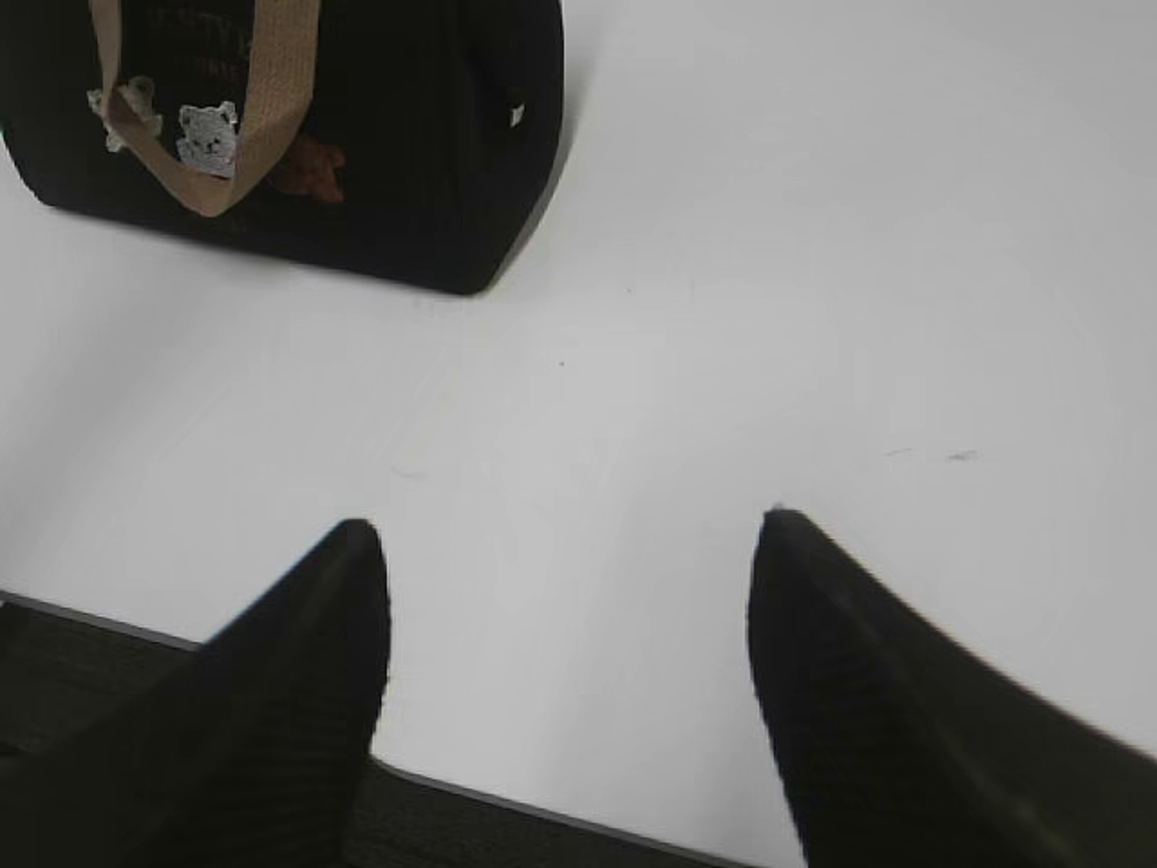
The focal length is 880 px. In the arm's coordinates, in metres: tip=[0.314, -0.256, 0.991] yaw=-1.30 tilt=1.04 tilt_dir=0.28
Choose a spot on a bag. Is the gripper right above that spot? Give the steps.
Bag: at (364, 127)
Spot straight below the gripper: (571, 857)
Offset right in the picture ≈ -0.088 m
Offset up in the picture ≈ 0.275 m
Picture right, in the arm's axes = (cos(yaw), sin(yaw)) = (cos(-1.30), sin(-1.30)) = (0.267, -0.964)
Picture up, in the arm's axes = (-sin(yaw), cos(yaw)) = (0.964, 0.267)
Move = offset right × picture right + offset up × picture up = -0.088 × (0.267, -0.964) + 0.275 × (0.964, 0.267) = (0.242, 0.158) m
Target = tip + move = (0.314, -0.256) + (0.242, 0.158) = (0.556, -0.098) m
Length of the move = √(0.242² + 0.158²) = 0.289 m
Lined up (within 0.02 m)? 0.289 ≥ 0.02, so no
